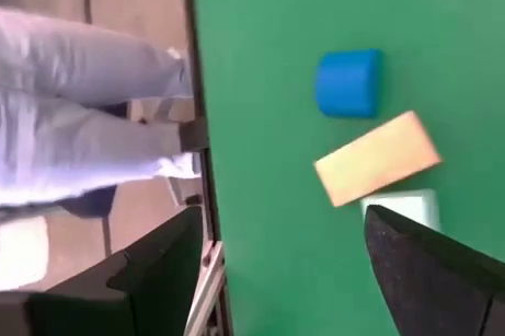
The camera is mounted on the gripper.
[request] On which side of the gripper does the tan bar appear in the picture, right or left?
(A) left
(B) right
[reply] (B) right
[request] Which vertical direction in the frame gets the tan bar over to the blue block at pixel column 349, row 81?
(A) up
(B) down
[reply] (A) up
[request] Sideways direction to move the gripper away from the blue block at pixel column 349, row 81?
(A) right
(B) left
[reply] (B) left
